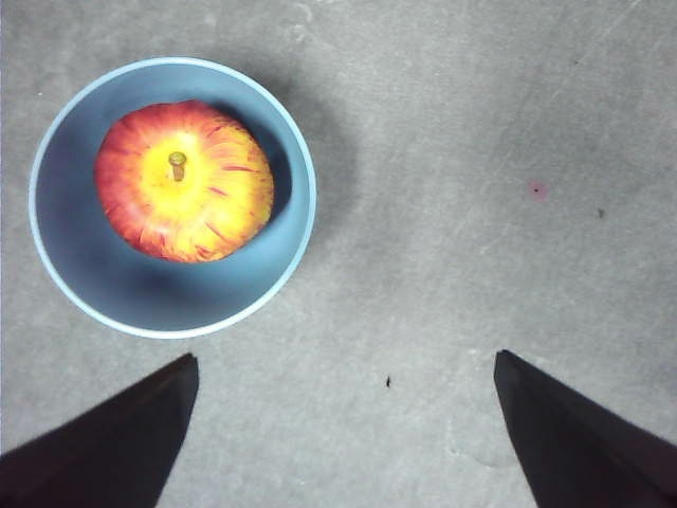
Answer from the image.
**Question:** closer one? the bowl at (65, 266) / the point at (639, 103)
Tell me briefly.
**Answer:** Looks like the bowl at (65, 266).

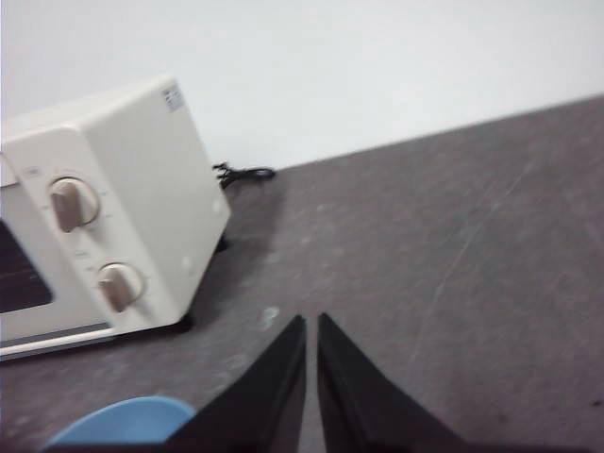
**Question:** closer one? the point at (325, 282) / the point at (578, 27)
Tell me briefly.
**Answer:** Looks like the point at (325, 282).

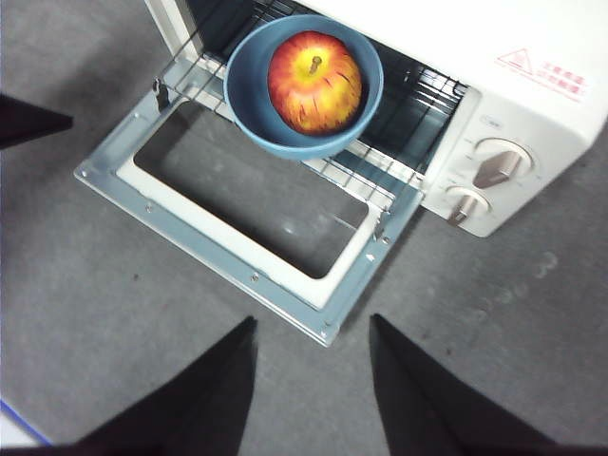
**Question:** closer one? the point at (30, 323) / the apple at (313, 82)
Tell me briefly.
**Answer:** Looks like the apple at (313, 82).

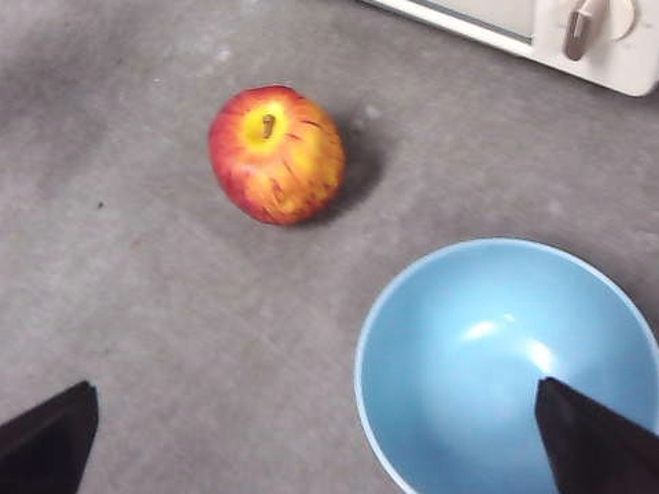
**Question:** closer one? the point at (654, 96) / the blue bowl at (510, 382)
Tell me briefly.
**Answer:** Looks like the blue bowl at (510, 382).

